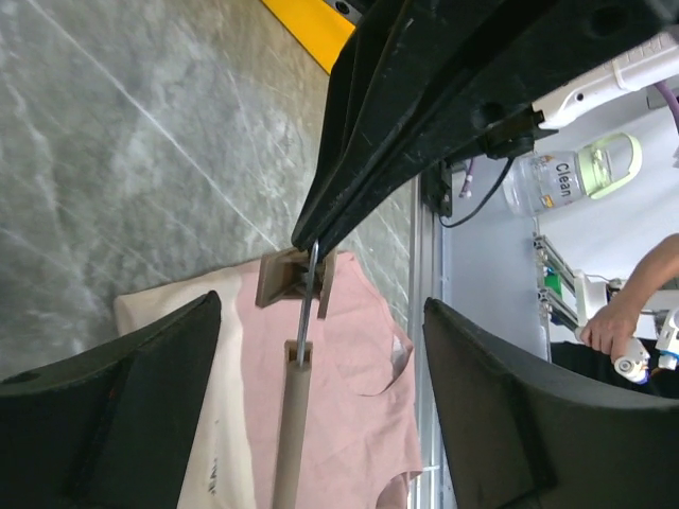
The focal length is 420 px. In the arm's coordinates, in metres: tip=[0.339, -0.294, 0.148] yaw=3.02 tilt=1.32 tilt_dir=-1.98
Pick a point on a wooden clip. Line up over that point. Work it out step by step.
Wooden clip: at (283, 269)
Where the gripper would land: (307, 308)
Offset right in the image ≈ -0.007 m
Offset up in the image ≈ 0.014 m
Image right, in the arm's axes = (cos(yaw), sin(yaw)) = (cos(3.02), sin(3.02)) = (-0.993, 0.121)
Image up, in the arm's axes = (-sin(yaw), cos(yaw)) = (-0.121, -0.993)
Move = offset right × image right + offset up × image up = -0.007 × (-0.993, 0.121) + 0.014 × (-0.121, -0.993) = (0.005, -0.015) m
New position = tip + move = (0.339, -0.294) + (0.005, -0.015) = (0.344, -0.309) m
Distance to move = √(0.005² + (-0.015)²) = 0.016 m
Lined up to begin with (within 0.02 m)? 0.016 < 0.02, so yes
